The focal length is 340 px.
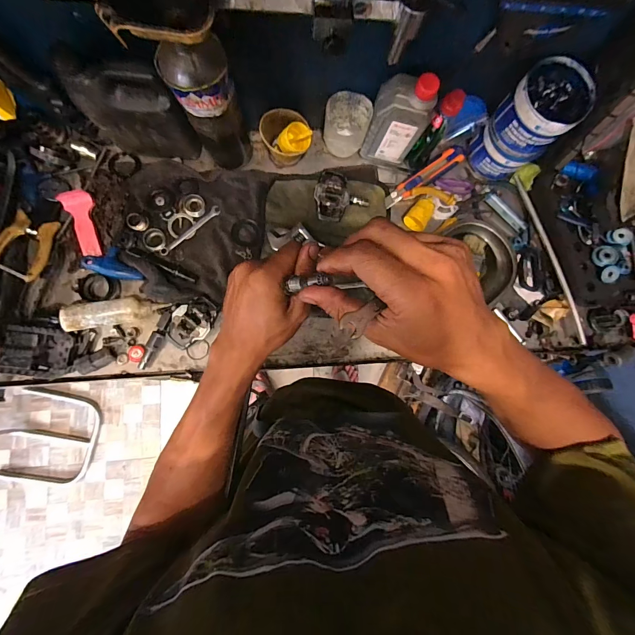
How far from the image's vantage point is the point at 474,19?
0.37 m

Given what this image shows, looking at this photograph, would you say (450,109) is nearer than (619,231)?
Yes

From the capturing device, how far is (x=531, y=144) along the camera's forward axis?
1.622ft

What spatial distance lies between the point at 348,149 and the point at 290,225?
17.2 centimetres

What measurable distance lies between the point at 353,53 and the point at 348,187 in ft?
0.64

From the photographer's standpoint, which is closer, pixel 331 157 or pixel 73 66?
pixel 73 66

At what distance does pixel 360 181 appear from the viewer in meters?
0.59

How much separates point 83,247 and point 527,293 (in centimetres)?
76.8

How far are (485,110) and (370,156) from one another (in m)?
0.20

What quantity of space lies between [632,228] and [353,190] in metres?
0.48

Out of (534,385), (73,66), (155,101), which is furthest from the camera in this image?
(155,101)

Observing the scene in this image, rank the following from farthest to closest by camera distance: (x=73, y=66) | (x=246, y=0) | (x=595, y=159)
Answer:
1. (x=595, y=159)
2. (x=73, y=66)
3. (x=246, y=0)

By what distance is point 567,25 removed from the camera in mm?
355

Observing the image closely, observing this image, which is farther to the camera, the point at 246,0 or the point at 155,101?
the point at 155,101

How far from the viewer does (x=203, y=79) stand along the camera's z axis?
0.37m

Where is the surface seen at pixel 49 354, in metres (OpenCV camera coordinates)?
(-0.416, 0.054, 0.554)

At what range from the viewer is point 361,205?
58.7 centimetres

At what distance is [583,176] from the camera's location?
552mm

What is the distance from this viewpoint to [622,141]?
1.623ft

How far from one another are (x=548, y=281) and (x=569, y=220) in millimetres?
113

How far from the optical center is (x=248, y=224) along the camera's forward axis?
0.59 meters

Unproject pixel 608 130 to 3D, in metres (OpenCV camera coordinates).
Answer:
(0.453, -0.291, 0.492)

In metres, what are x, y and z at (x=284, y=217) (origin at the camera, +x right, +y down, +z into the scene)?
(-0.055, -0.176, 0.582)
